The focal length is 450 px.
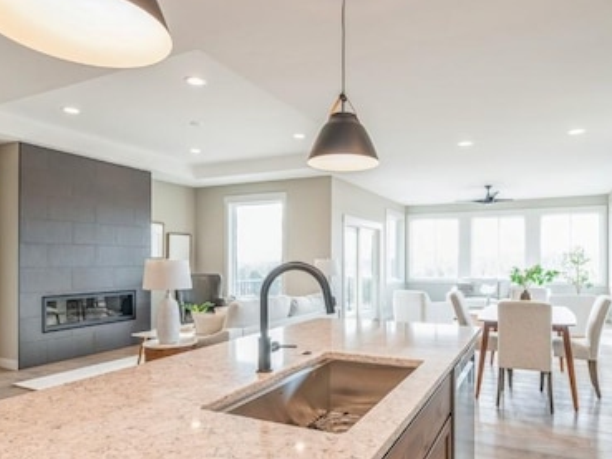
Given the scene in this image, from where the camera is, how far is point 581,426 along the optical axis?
3.10 metres

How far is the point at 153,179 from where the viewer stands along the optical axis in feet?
24.4

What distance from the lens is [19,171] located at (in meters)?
5.46

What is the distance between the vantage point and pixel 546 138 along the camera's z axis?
477cm

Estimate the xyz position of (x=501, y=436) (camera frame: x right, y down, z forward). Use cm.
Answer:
(140, 148, 299)

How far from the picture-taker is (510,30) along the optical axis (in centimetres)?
258

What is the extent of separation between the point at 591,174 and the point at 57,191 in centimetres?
741

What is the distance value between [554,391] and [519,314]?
1095 millimetres

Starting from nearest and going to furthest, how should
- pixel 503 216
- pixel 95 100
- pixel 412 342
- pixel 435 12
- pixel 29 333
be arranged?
pixel 412 342 < pixel 435 12 < pixel 95 100 < pixel 29 333 < pixel 503 216

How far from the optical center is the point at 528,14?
2.41 meters

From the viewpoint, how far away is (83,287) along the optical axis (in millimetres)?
6010

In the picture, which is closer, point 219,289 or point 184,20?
point 184,20

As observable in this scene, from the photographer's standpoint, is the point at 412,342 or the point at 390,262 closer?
the point at 412,342

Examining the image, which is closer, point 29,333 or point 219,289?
point 29,333

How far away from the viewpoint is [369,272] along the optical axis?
27.9ft

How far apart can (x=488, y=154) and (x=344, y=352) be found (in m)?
4.54

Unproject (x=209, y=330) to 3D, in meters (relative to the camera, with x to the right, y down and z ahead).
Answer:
(-0.90, 0.99, 4.41)

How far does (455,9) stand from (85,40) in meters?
1.88

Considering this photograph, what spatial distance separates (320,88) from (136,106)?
2.09 meters

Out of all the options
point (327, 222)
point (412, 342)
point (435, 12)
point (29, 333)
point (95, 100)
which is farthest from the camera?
point (327, 222)

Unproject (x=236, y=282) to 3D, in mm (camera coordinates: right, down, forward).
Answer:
(-1156, 940, 7884)

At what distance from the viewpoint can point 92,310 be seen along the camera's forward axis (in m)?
6.30

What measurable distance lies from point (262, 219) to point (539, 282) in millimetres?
4575
